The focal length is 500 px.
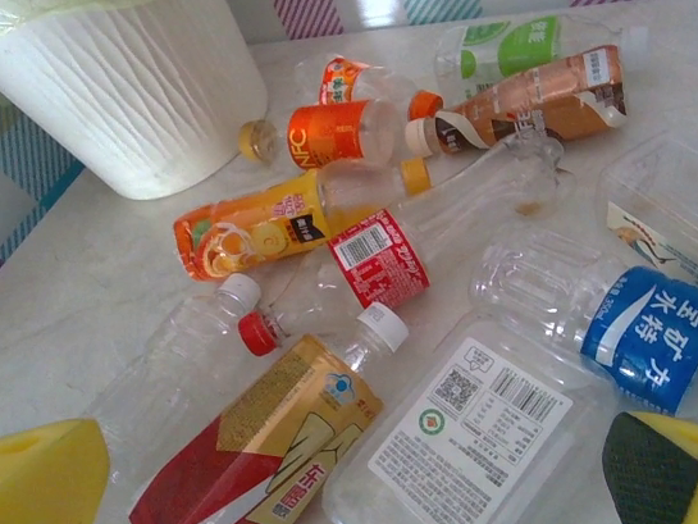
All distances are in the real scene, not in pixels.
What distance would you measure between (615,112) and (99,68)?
40.3 cm

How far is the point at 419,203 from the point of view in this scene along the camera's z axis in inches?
12.97

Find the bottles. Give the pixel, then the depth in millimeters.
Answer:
(366, 200), 369 millimeters

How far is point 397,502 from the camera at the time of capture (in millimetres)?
233

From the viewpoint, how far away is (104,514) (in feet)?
1.123

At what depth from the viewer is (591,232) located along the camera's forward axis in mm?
338

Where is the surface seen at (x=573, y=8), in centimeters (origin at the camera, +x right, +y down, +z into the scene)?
(22.1, -25.0, 48.7)

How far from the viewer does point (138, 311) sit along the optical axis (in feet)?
1.480

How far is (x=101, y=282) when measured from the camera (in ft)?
1.628

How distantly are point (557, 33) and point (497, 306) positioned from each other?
9.64 inches

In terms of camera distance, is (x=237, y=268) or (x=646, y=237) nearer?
(x=646, y=237)

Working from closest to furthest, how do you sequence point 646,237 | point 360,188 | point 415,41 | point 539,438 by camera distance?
point 539,438, point 646,237, point 360,188, point 415,41

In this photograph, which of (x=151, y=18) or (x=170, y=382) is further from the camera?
(x=151, y=18)

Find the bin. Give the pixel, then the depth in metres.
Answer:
[110,85], 0.427 metres

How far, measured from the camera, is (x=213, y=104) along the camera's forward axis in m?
0.491

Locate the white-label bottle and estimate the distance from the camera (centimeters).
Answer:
[469, 437], 24.0 centimeters

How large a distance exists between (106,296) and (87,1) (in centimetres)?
25.6

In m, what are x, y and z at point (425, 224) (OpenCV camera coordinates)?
(0.049, -0.023, 0.318)

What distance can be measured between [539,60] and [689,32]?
143mm

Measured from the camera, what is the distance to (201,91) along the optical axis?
476 millimetres
